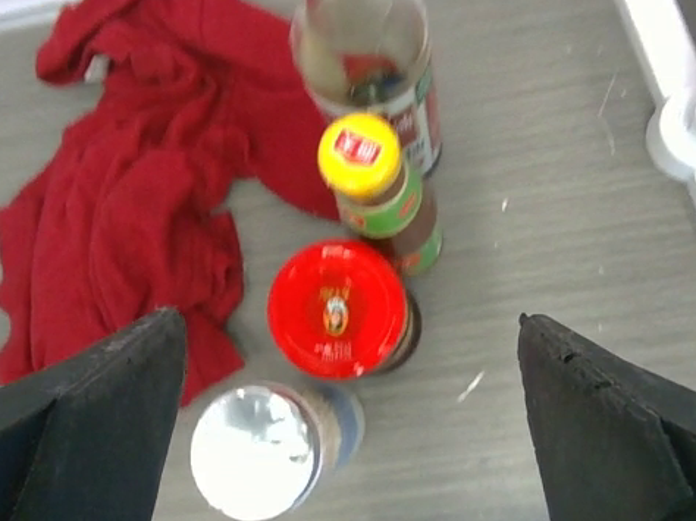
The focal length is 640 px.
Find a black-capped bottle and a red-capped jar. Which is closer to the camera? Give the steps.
Black-capped bottle: at (359, 21), depth ≈ 25.0 cm
Red-capped jar: at (341, 307), depth ≈ 29.6 cm
Comparison: 25.0 < 29.6
Closer to the camera: black-capped bottle
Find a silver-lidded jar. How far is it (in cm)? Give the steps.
Pixel: (276, 433)
Edges: (276, 383), (276, 515)
Size in the image = 515 - 383 = 132 px
Actual size ≈ 5.6 cm
Depth = focal length × actual size / size in the image = 640 × 5.6 / 132 = 27.2 cm
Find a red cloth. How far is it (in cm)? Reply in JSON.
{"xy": [116, 234], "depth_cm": 39.8}
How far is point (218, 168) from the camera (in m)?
0.433
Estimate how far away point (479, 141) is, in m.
0.440
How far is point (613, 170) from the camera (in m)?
0.422
